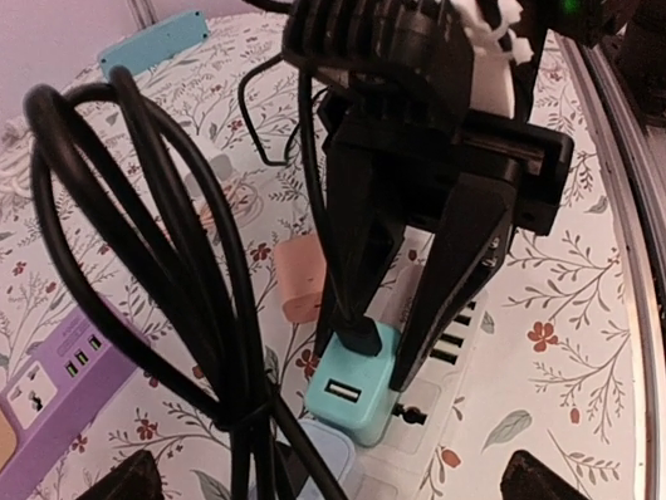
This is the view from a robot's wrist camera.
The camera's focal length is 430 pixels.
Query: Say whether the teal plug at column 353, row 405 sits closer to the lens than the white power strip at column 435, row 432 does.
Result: yes
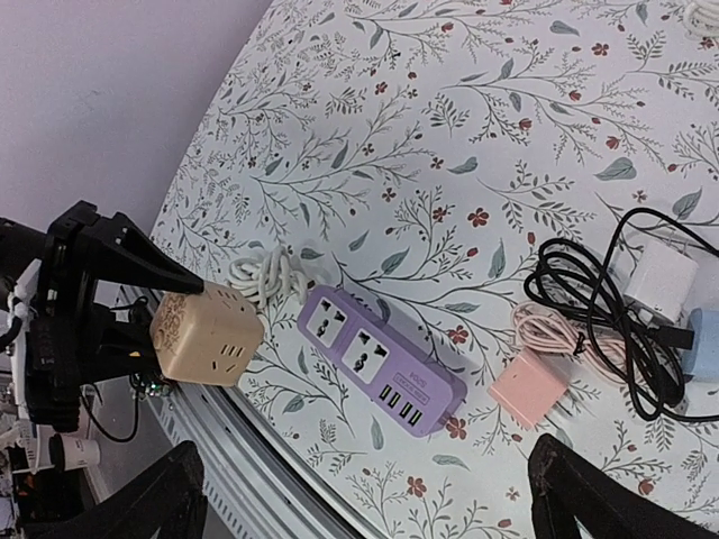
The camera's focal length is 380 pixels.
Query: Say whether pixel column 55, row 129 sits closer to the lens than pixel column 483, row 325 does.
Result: no
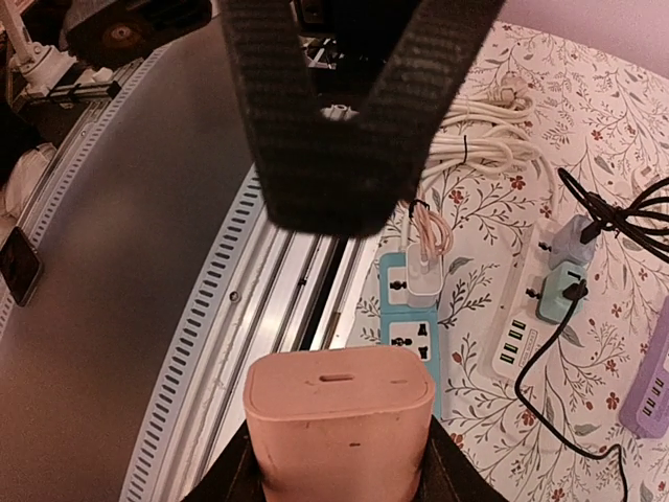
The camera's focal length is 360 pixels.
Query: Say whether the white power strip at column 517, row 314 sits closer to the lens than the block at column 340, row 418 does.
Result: no
